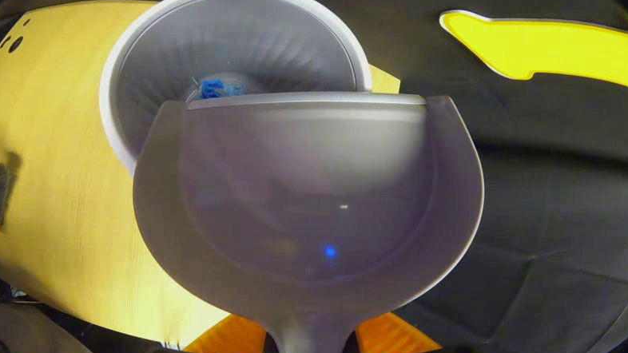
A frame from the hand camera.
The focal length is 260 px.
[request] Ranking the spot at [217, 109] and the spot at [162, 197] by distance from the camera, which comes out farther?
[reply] spot at [217, 109]
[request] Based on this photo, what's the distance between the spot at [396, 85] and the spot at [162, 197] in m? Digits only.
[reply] 0.472
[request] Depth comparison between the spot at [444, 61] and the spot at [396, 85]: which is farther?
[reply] spot at [396, 85]
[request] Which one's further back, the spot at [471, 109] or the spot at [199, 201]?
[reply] spot at [471, 109]
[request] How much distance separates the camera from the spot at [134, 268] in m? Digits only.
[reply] 0.332
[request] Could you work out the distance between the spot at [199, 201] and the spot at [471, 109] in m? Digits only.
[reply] 0.494
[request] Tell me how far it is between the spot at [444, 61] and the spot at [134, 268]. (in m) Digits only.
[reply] 0.612
